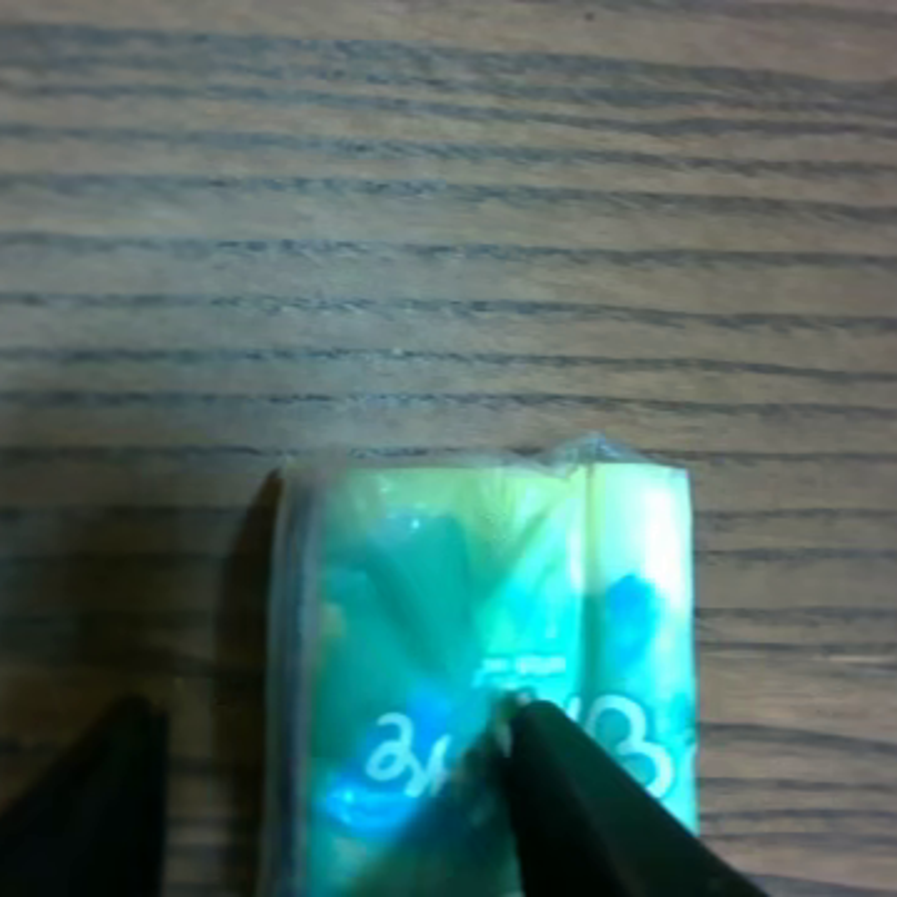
the teal packet at pixel (484, 574) offset left or right of the jaws - Right by 0.5 inches
Wrist camera up/down from the tool axis toward the teal packet at pixel (484, 574) - Up
